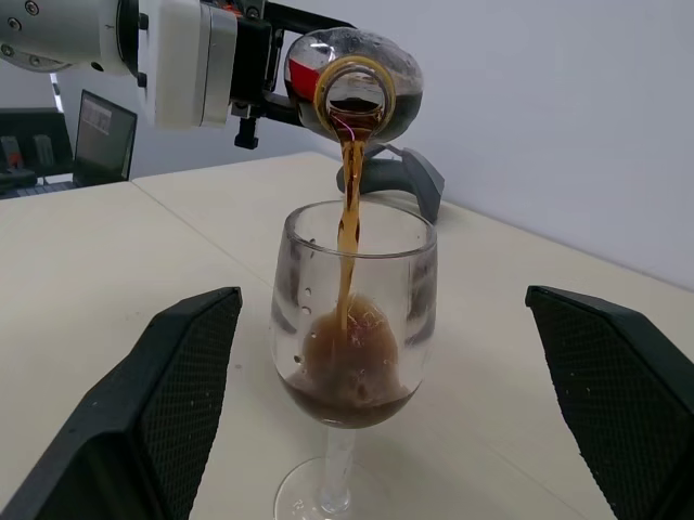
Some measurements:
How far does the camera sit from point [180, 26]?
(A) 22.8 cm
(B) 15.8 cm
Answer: (B) 15.8 cm
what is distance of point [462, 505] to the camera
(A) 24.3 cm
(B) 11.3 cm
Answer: (A) 24.3 cm
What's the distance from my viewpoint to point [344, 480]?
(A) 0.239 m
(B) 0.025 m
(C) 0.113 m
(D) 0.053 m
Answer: (A) 0.239 m
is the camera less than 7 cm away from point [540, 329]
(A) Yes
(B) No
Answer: (B) No
